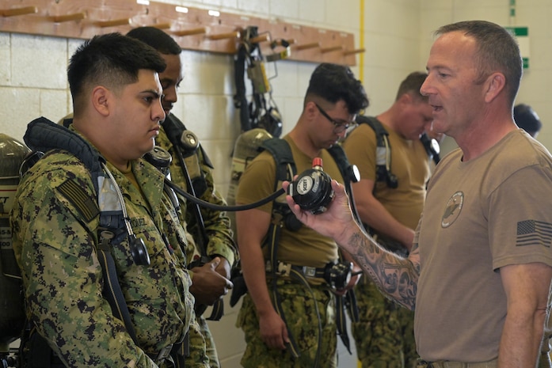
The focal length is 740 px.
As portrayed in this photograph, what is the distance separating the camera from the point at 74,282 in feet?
5.97

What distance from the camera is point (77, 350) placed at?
1820 millimetres

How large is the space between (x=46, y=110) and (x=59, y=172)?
1.38 metres

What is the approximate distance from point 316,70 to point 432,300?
5.65ft

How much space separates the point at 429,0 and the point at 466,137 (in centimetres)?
452

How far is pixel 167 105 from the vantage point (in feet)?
8.82

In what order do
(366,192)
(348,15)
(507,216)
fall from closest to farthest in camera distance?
(507,216)
(366,192)
(348,15)

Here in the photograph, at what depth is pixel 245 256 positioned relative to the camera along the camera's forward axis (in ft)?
10.3

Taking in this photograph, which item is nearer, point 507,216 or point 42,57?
point 507,216

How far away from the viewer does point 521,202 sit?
1786mm

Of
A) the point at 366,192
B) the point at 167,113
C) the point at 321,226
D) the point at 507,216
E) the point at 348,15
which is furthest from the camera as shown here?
the point at 348,15

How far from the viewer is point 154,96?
217cm

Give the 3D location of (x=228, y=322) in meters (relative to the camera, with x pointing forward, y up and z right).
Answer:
(4.23, -0.80, -0.27)

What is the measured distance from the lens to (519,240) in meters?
1.76

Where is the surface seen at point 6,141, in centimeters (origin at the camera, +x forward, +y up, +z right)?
(212, 12, -77)

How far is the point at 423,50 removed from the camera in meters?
6.28

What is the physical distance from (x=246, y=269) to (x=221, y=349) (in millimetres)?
1161

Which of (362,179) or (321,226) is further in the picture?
(362,179)

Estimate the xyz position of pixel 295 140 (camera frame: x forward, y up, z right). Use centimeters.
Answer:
(332, 20, 9)

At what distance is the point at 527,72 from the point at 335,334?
376cm

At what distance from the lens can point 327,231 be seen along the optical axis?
219 cm

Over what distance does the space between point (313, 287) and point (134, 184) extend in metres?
1.30

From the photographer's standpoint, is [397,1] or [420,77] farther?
[397,1]
